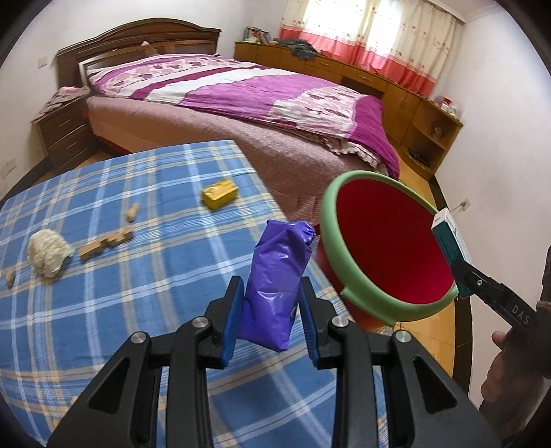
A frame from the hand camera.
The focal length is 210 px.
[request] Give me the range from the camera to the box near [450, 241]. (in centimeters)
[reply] 14.9 centimeters.
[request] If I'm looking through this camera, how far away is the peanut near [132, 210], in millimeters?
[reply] 219 millimeters.
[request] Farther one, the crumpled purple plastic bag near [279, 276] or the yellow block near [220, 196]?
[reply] The yellow block.
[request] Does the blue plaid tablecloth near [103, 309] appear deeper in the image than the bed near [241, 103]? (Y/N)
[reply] N.
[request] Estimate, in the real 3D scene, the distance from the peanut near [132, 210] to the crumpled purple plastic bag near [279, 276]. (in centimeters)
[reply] 21.1 centimeters.
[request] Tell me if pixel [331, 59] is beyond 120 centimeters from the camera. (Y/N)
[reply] Y.
